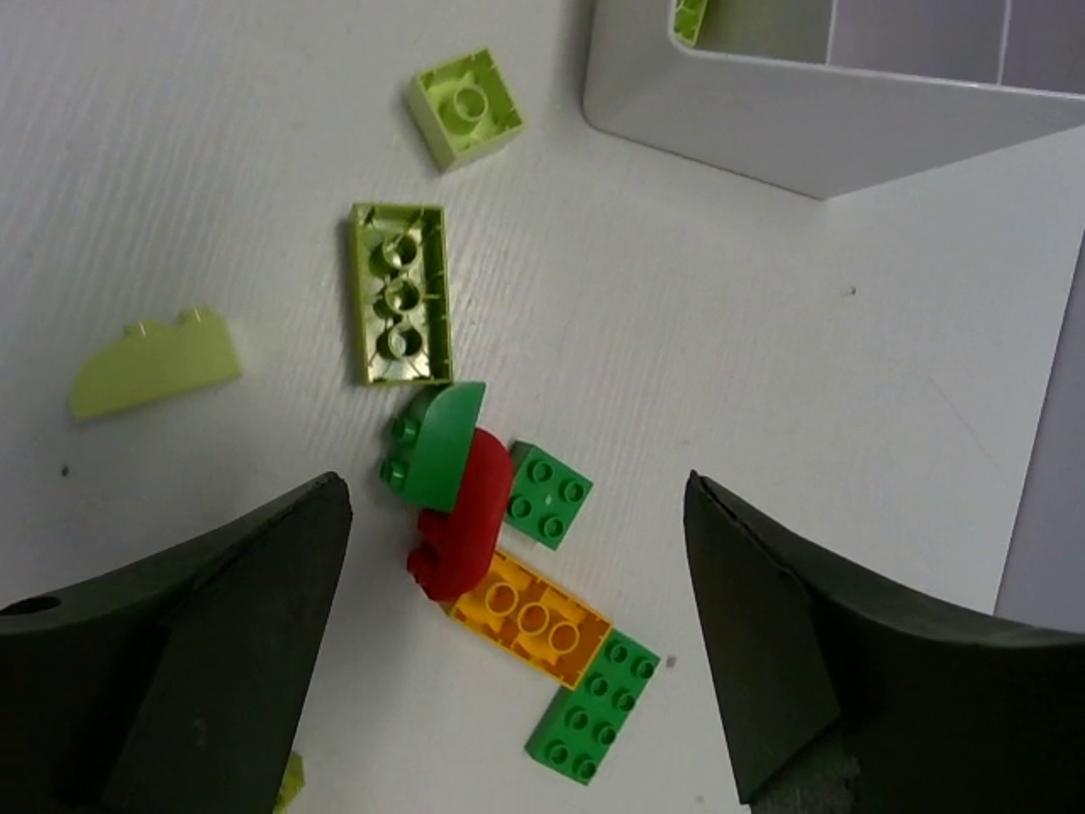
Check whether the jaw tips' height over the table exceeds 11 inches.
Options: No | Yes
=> No
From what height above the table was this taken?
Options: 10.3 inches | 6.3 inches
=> 10.3 inches
